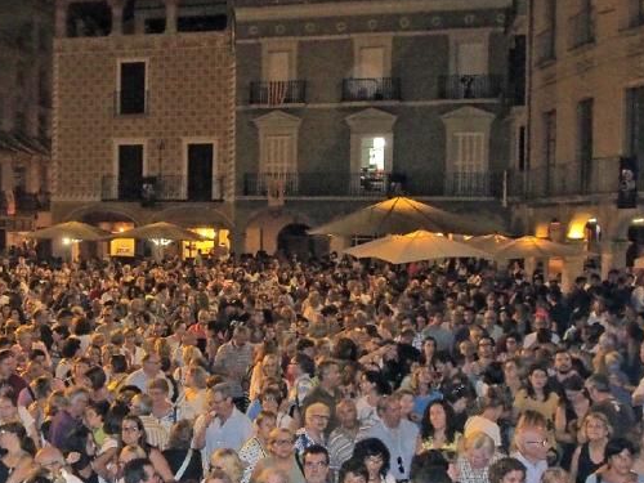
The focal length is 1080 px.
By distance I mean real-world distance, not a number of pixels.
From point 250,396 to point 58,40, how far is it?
93.9ft

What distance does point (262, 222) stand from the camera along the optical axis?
115ft

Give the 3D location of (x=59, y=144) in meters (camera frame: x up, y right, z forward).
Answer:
(3.34, -9.03, 36.46)

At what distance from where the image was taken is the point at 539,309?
590 inches

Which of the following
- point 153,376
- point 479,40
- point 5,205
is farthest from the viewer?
point 5,205

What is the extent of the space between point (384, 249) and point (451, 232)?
6.27 feet

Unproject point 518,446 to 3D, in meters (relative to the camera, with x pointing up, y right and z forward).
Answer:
(-1.36, 1.30, 7.31)

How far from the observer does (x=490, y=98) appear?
33217mm

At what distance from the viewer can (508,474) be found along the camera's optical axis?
621 centimetres

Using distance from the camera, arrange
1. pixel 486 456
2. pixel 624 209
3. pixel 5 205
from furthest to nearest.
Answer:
pixel 5 205, pixel 624 209, pixel 486 456

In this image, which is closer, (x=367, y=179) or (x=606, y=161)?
(x=606, y=161)

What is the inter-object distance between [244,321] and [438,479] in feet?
24.0

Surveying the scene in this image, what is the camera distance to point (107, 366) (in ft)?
33.9

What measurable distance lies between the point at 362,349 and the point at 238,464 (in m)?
5.00

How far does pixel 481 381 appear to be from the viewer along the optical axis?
975 centimetres

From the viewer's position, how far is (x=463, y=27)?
3325 centimetres

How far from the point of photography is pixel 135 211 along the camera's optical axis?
35.8 metres

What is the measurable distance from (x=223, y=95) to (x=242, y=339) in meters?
24.7

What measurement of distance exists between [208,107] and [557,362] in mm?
26935

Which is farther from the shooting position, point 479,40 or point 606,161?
point 479,40

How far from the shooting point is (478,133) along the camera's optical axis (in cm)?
3342

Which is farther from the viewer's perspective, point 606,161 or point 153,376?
point 606,161

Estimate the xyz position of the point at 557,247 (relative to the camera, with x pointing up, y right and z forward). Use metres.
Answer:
(-0.11, 3.77, 17.86)
